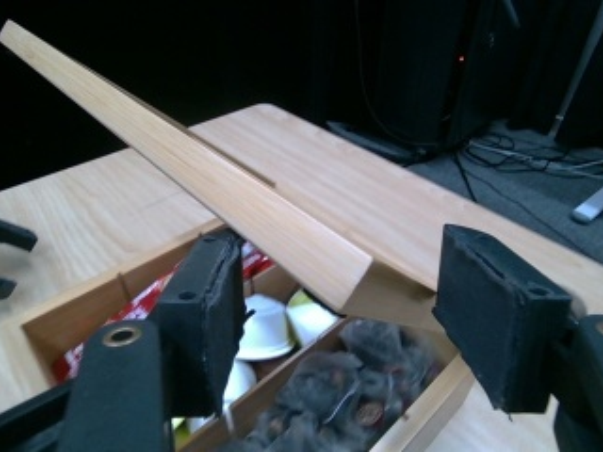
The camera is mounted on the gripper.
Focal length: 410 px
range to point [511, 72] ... 184 centimeters
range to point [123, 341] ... 6 centimeters
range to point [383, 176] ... 55 centimeters
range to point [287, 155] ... 59 centimeters
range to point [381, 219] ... 47 centimeters
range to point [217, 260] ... 8 centimeters
